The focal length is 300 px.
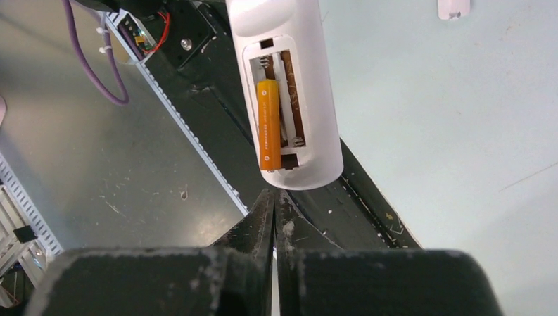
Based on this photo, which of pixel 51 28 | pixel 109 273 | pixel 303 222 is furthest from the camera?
pixel 51 28

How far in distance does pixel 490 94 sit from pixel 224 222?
1.101 ft

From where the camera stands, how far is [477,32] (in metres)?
0.294

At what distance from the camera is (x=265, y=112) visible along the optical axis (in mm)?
141

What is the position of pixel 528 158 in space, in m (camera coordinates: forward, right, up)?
(0.293, 0.242, 0.000)

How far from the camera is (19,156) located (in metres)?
0.524

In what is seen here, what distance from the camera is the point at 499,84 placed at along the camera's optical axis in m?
0.293

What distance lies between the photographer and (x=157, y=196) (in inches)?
17.16

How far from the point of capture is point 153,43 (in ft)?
1.331

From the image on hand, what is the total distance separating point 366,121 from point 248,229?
274 millimetres

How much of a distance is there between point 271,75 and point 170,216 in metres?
0.349

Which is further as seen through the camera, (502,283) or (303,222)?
(502,283)

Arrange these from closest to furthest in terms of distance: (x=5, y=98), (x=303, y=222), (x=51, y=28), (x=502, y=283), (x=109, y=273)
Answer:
(x=109, y=273) < (x=303, y=222) < (x=502, y=283) < (x=51, y=28) < (x=5, y=98)

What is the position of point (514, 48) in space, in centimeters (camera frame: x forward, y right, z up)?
(28.6, 22.2, 10.4)

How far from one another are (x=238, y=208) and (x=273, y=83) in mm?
282

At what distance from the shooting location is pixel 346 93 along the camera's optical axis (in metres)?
0.340

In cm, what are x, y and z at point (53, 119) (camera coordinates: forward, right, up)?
(48.6, -36.9, 6.3)

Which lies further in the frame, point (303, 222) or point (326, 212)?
point (326, 212)

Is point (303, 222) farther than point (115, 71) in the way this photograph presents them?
No

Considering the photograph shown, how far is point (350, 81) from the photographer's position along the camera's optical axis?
33.6 centimetres

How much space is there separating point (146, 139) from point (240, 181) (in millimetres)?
156

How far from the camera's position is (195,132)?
1.323ft

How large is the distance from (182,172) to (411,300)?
1.360ft
